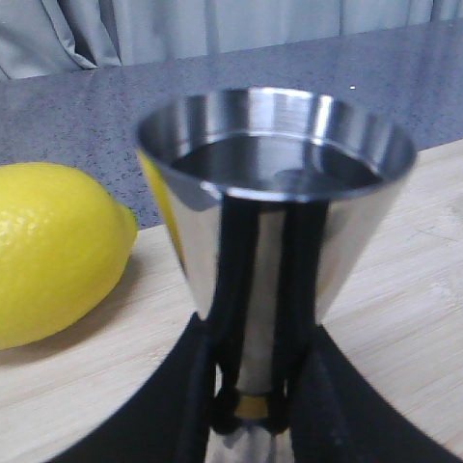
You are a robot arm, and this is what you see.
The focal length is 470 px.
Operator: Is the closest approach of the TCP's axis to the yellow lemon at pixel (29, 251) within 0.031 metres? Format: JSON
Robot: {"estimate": false}
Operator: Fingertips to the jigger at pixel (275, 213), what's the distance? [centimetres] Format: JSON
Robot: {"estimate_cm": 6.6}
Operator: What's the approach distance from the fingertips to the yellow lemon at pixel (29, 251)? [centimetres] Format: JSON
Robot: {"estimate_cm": 4.5}
